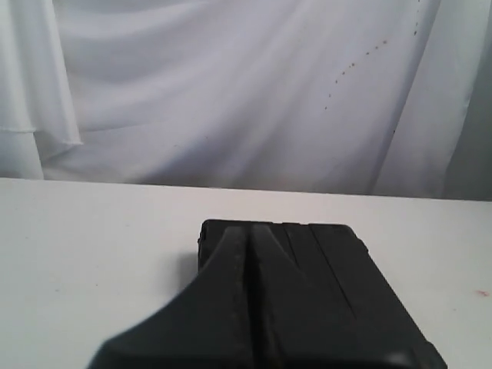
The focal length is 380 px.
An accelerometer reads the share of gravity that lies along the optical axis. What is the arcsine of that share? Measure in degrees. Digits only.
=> 25
